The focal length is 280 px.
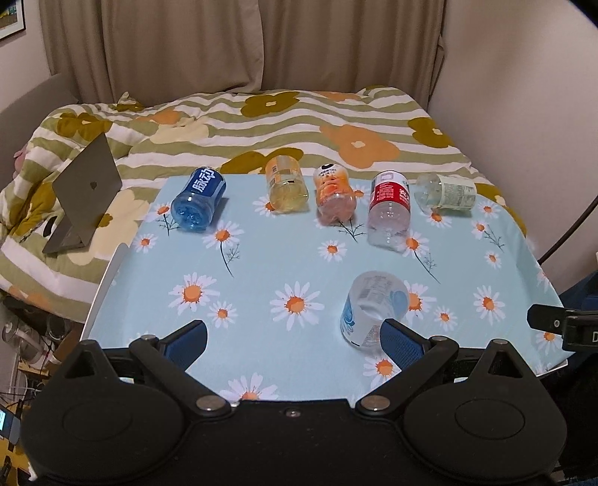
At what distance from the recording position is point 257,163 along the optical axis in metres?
0.828

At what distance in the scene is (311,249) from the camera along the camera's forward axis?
1.289ft

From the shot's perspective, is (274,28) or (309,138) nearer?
(309,138)

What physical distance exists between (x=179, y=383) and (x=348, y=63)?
5.431 ft

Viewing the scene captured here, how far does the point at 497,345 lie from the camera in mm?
81

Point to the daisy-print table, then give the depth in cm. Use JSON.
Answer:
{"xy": [262, 269], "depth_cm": 37.0}

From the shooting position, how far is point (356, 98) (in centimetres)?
123.6

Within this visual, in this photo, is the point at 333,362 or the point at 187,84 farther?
the point at 187,84

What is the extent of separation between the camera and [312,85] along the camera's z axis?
1.332m

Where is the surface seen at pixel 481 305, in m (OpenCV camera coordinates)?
(0.276, 0.067, 0.339)

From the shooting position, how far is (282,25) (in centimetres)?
104.8

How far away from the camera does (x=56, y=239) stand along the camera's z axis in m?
0.624

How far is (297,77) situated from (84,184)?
1218 mm

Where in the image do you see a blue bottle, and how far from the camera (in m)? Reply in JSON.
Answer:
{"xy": [200, 198], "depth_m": 0.374}

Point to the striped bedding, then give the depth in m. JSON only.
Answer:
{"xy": [299, 123], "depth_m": 0.924}

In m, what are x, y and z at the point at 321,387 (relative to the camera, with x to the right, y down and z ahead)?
(0.030, 0.137, 0.277)

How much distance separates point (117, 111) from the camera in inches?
44.93

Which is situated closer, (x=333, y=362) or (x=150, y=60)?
(x=333, y=362)

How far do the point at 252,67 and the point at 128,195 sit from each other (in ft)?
2.911

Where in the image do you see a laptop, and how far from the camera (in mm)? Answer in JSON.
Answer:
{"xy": [84, 187], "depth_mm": 583}

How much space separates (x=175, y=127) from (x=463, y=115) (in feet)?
4.238
